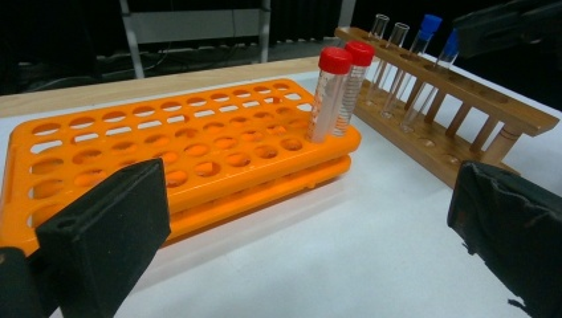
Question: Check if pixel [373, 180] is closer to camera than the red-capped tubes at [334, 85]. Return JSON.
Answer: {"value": false}

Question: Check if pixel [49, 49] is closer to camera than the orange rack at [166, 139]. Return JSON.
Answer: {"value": false}

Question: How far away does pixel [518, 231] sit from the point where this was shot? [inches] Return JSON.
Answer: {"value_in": 2.6}

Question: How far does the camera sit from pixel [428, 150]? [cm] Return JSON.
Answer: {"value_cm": 29.6}

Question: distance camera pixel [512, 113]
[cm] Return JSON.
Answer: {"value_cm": 22.1}

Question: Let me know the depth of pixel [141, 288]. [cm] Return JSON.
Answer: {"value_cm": 17.6}

